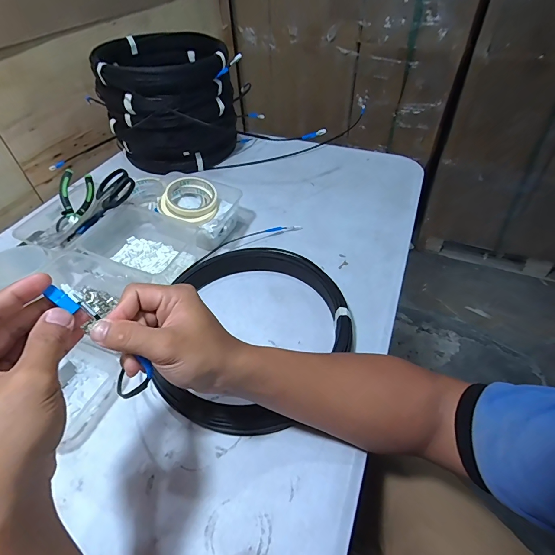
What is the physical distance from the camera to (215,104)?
2.330 ft

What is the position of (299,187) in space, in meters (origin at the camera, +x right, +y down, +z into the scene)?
(0.048, -0.199, 0.737)

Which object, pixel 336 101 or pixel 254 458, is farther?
pixel 336 101

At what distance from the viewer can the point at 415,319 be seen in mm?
1322

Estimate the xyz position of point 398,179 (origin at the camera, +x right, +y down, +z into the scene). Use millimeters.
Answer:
(262, -213, 718)

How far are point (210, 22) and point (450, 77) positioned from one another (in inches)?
34.60

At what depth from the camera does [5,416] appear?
0.604 ft

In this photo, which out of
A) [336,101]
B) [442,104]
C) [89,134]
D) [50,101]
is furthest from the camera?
[336,101]

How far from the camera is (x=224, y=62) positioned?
0.67 meters

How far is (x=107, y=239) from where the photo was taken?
620 millimetres

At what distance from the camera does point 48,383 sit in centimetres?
20.2

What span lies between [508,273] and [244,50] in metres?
1.45

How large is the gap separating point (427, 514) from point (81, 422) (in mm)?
456

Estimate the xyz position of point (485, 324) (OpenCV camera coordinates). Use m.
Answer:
(0.802, 0.180, 1.285)

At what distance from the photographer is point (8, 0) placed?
0.64m

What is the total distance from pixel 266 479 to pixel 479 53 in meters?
1.30

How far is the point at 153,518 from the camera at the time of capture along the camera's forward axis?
0.34 m

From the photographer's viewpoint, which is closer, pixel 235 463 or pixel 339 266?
pixel 235 463

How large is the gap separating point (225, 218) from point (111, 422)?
1.179ft

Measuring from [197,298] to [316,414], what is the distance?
6.44 inches

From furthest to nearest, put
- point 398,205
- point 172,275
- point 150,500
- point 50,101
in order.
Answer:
point 50,101, point 398,205, point 172,275, point 150,500

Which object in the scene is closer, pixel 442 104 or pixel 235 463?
pixel 235 463

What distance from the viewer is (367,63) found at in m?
1.17
